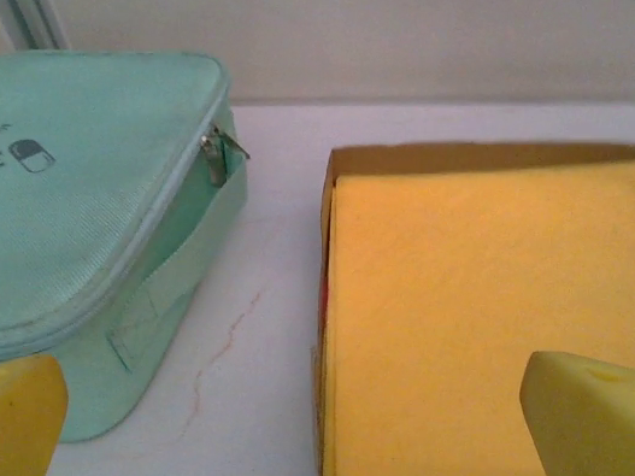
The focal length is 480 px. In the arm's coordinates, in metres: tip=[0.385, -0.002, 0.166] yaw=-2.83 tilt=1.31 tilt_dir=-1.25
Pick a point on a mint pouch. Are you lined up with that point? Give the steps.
Mint pouch: pixel (31, 204)
Where the gripper would land if lowered vertically: below the image
Error right in the image ≈ -0.141 m
Error up in the image ≈ 0.140 m
Image right, in the arm's axes = (cos(yaw), sin(yaw)) = (cos(-2.83), sin(-2.83)) = (-0.952, -0.307)
Image up, in the arm's axes = (-sin(yaw), cos(yaw)) = (0.307, -0.952)
Move = error right × image right + error up × image up = -0.141 × (-0.952, -0.307) + 0.140 × (0.307, -0.952) = (0.177, -0.090) m
Target = tip + move = (0.385, -0.002) + (0.177, -0.090) = (0.562, -0.092) m
Distance to move = √(0.177² + (-0.090)²) = 0.199 m
Lined up (within 0.02 m)? 0.199 ≥ 0.02, so no
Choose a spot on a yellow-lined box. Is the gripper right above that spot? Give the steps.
Yellow-lined box: pixel (488, 276)
Where the gripper would land if lowered vertically: below the image
Error right in the image ≈ 0.105 m
Error up in the image ≈ 0.128 m
Image right, in the arm's axes = (cos(yaw), sin(yaw)) = (cos(-2.83), sin(-2.83)) = (-0.952, -0.307)
Image up, in the arm's axes = (-sin(yaw), cos(yaw)) = (0.307, -0.952)
Move = error right × image right + error up × image up = 0.105 × (-0.952, -0.307) + 0.128 × (0.307, -0.952) = (-0.061, -0.154) m
Target = tip + move = (0.385, -0.002) + (-0.061, -0.154) = (0.324, -0.156) m
Distance to move = √((-0.061)² + (-0.154)²) = 0.166 m
Lined up (within 0.02 m)? 0.166 ≥ 0.02, so no
